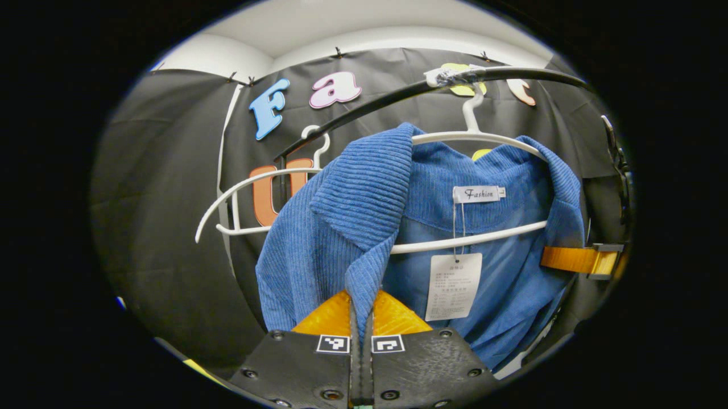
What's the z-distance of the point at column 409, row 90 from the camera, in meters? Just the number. 0.147
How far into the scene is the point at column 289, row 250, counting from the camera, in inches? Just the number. 4.7
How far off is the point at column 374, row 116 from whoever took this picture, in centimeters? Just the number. 56.3
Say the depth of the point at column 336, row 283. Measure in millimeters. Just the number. 118
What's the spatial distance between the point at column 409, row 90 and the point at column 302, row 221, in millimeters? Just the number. 177
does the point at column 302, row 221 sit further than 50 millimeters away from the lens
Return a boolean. true
